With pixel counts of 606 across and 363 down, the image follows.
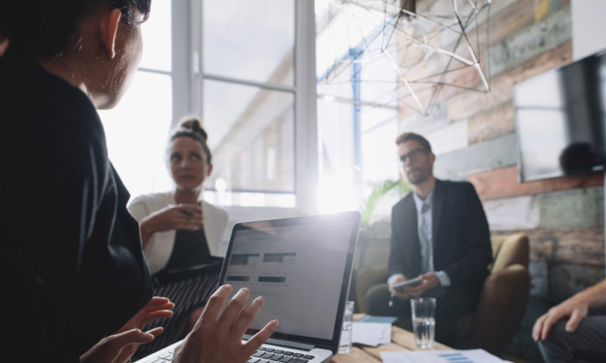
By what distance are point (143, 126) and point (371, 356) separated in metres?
2.12

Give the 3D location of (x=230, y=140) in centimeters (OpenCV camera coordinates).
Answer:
(-54, -31, 289)

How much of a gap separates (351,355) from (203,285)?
846 mm

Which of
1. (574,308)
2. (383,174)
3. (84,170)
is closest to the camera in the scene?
(84,170)

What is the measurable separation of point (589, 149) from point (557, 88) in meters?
0.42

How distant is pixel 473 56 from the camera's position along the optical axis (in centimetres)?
129

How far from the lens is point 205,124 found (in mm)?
2798

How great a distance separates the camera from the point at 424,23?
123 inches

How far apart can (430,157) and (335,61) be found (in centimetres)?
114

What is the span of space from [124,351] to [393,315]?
1853mm

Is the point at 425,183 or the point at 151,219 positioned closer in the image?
the point at 151,219

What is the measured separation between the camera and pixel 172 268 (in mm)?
1975

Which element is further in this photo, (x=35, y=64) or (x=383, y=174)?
(x=383, y=174)

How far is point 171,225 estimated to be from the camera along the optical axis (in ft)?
5.85

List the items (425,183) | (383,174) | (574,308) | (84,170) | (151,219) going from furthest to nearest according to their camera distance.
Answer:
1. (383,174)
2. (425,183)
3. (151,219)
4. (574,308)
5. (84,170)

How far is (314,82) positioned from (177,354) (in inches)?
112

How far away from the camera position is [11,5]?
456mm

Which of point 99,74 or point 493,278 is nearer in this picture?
point 99,74

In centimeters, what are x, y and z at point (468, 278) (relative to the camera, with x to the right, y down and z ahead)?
(90, 52, 211)

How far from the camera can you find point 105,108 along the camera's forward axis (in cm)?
63

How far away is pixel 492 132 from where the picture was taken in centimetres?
283

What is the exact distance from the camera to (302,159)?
3.10 metres

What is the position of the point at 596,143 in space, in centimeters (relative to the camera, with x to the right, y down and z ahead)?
(158, -20, 210)
